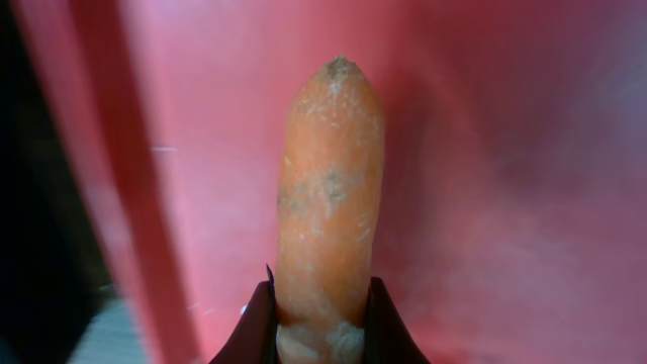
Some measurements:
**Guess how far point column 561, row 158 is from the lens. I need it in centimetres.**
10.8 centimetres.

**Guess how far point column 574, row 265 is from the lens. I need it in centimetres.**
12.6 centimetres.

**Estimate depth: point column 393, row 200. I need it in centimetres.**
11.8 centimetres.

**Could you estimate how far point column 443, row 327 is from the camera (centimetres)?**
14.4 centimetres.

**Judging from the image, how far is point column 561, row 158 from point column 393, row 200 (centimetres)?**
5.7 centimetres.

